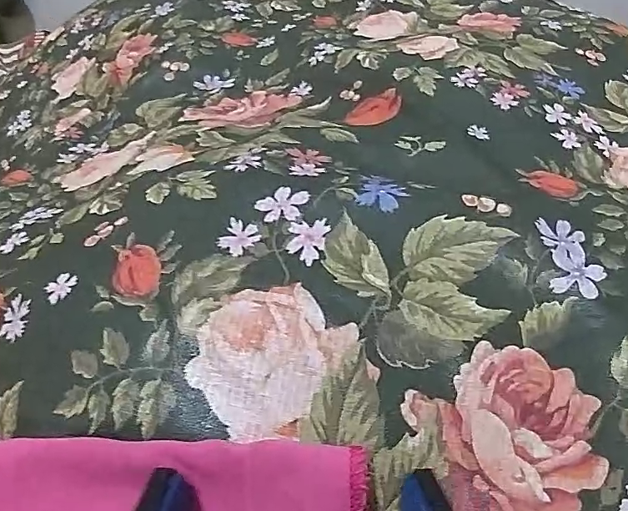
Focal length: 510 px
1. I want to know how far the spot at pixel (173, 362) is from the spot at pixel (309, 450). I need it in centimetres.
5.3cm
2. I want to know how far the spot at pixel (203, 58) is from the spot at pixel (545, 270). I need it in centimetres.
29.5cm
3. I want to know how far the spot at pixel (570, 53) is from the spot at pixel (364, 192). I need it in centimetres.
20.8cm
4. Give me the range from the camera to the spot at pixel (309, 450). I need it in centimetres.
12.0cm
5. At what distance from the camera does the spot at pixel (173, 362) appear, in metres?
0.149m
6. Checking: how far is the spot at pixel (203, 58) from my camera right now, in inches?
14.2in
